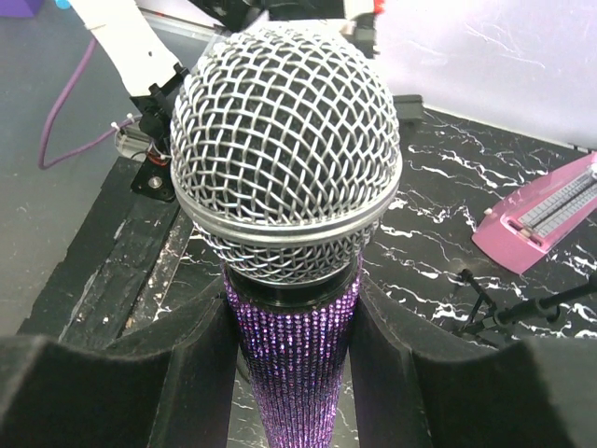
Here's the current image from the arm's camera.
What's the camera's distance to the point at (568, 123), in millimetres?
Approximately 725 millimetres.
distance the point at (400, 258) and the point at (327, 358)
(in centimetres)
I'd say 47.0 centimetres.
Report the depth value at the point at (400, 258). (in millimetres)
Approximately 562 millimetres.
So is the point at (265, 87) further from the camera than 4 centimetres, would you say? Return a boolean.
true
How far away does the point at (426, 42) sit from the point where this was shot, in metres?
The point at (426, 42) sits about 0.652 metres away.
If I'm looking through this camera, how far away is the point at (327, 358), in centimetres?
Roughly 11.6 centimetres.
